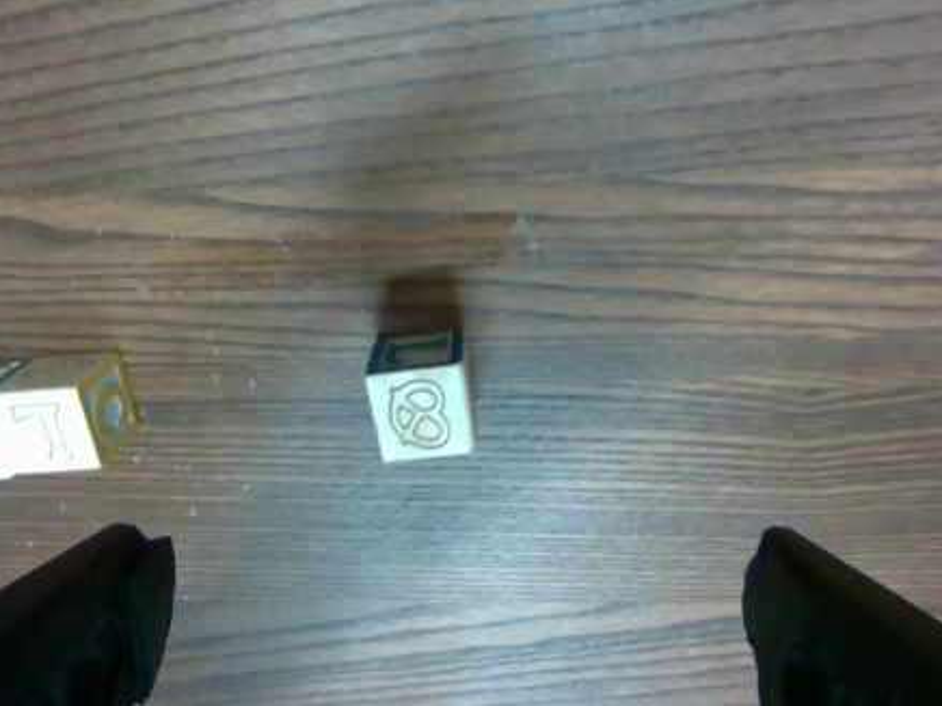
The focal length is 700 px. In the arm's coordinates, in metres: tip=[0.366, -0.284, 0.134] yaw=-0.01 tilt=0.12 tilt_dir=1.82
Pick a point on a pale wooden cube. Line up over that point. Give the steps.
Pale wooden cube: pixel (418, 363)
Spot straight below the gripper: (444, 281)
Error right in the picture ≈ -0.007 m
Error up in the picture ≈ -0.018 m
Picture right, in the arm's axes = (cos(yaw), sin(yaw)) = (cos(-0.01), sin(-0.01)) = (1.000, -0.010)
Picture up, in the arm's axes = (-sin(yaw), cos(yaw)) = (0.010, 1.000)
Move = error right × picture right + error up × picture up = -0.007 × (1.000, -0.010) + (-0.018) × (0.010, 1.000) = (-0.007, -0.018) m
Goal = tip + move = (0.366, -0.284) + (-0.007, -0.018) = (0.359, -0.302) m
Distance to move = √((-0.007)² + (-0.018)²) = 0.019 m
Lined up to begin with (within 0.02 m)? 0.019 < 0.02, so yes
